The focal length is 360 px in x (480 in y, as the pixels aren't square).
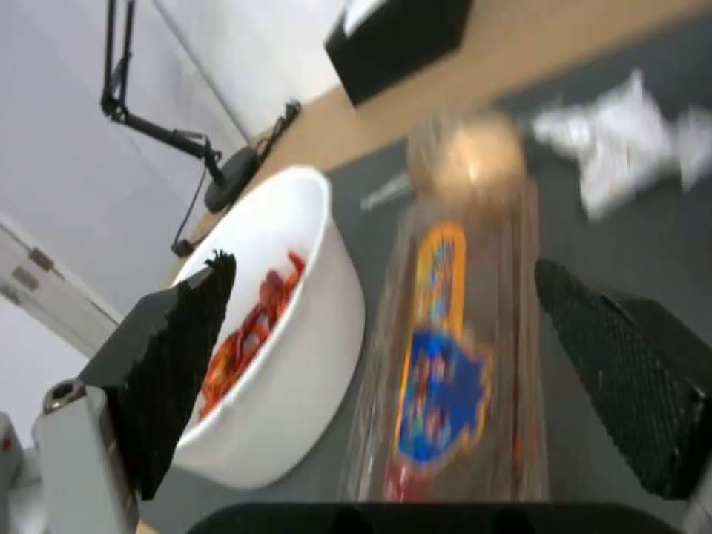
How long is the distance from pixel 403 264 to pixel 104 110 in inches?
31.45

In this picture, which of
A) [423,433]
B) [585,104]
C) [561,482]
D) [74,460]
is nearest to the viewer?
[74,460]

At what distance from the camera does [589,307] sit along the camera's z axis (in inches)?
3.77

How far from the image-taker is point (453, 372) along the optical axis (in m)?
0.244

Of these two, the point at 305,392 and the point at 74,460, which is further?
the point at 305,392

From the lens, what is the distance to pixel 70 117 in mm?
891

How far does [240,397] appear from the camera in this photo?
8.96 inches

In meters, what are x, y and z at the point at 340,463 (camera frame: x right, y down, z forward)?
(-0.013, 0.114, 0.274)

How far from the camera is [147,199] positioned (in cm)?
102.4

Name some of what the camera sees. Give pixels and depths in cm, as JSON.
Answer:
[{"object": "tray", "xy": [452, 348], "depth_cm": 25.3}]

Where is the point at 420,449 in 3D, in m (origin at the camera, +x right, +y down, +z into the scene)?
(0.039, 0.088, 0.229)

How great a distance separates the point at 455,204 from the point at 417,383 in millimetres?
119

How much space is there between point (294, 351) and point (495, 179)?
0.186 m

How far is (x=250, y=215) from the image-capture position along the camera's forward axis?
1.314 ft

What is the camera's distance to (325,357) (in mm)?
273

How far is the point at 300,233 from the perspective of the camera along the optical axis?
0.377 m

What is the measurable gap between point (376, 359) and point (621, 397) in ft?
0.737

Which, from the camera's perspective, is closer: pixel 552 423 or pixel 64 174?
pixel 552 423
